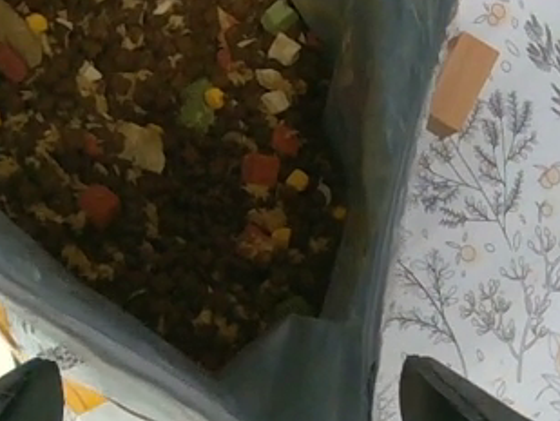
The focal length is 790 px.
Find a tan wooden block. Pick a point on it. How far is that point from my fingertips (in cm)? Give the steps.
Where the fingertips would meet: pixel (229, 372), depth: about 14.9 cm
Tan wooden block: pixel (468, 62), depth: about 42.5 cm
Ahead = object depth - fingertip depth = 42.5 - 14.9 = 27.6 cm
Right of the fingertips: about 12.8 cm
Down from the fingertips: about -13.4 cm
Straight-line distance = sqrt(ahead^2 + right^2 + down^2) = sqrt(27.6^2 + 12.8^2 + (-13.4)^2) = 33.2 cm
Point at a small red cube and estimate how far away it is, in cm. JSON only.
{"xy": [95, 202], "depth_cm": 30.1}
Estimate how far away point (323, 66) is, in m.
0.34
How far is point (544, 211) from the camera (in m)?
0.46
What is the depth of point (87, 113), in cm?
30.5
